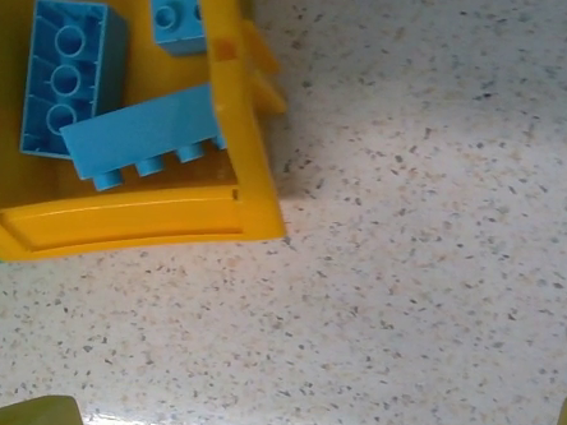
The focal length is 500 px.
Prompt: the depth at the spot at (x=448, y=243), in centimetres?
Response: It's 20.5 cm away.

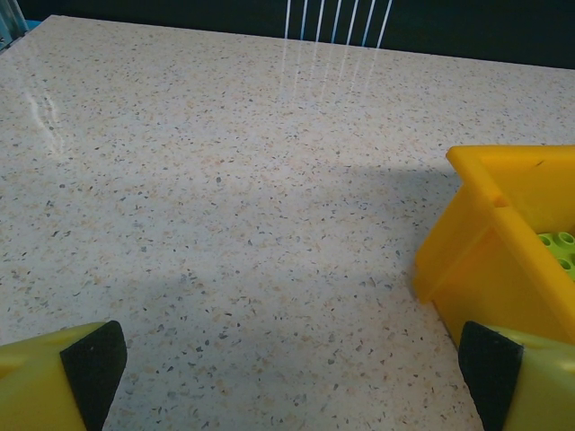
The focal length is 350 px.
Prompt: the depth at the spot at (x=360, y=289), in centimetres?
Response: It's 19.4 cm away.

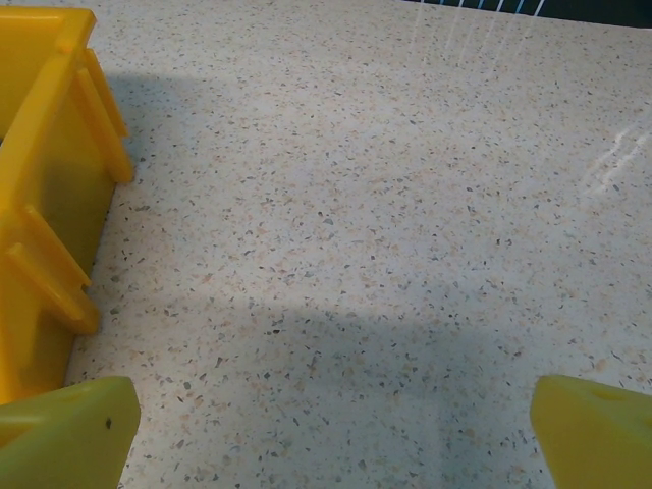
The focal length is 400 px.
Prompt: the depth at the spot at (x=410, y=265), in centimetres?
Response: It's 20.8 cm away.

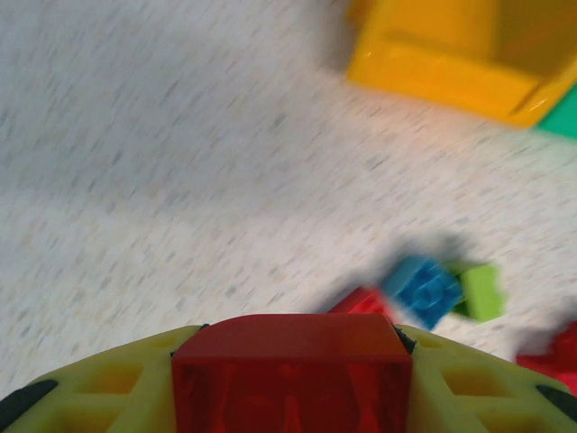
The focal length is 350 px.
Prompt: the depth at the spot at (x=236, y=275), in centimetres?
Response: It's 20.1 cm away.

